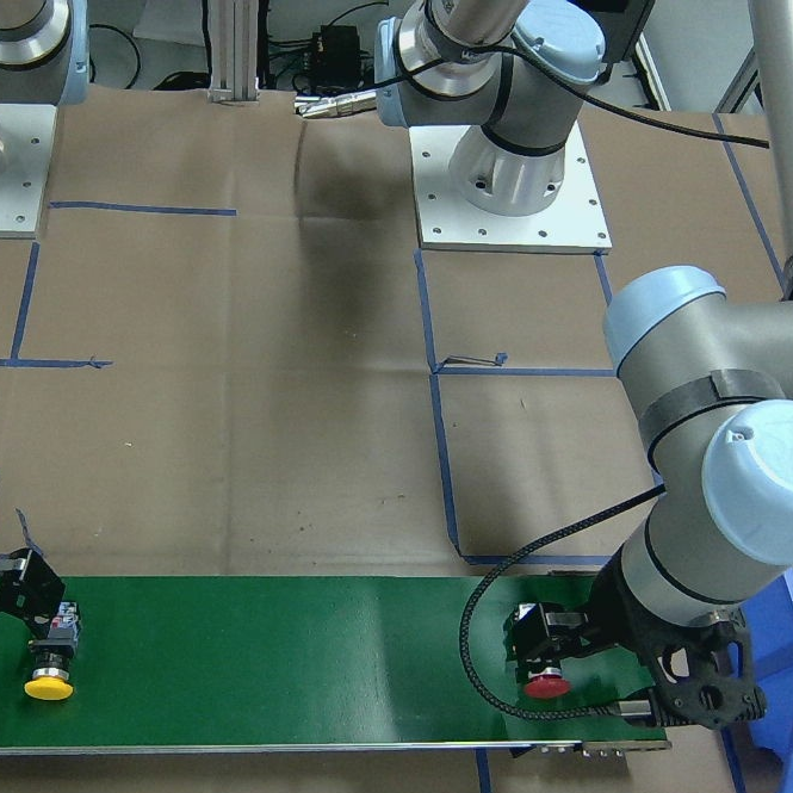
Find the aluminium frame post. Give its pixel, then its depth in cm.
(234, 25), 108.9 cm
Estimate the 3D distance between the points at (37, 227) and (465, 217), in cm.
55.3
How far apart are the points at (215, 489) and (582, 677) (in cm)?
40.6
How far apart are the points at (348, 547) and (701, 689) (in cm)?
40.4
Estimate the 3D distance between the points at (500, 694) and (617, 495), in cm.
29.4
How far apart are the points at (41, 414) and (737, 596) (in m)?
0.717
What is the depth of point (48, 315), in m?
0.995
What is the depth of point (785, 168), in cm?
55.1
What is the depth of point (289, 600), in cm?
76.4
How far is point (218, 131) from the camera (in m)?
1.159
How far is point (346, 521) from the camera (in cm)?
88.3
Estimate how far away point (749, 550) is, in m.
0.436
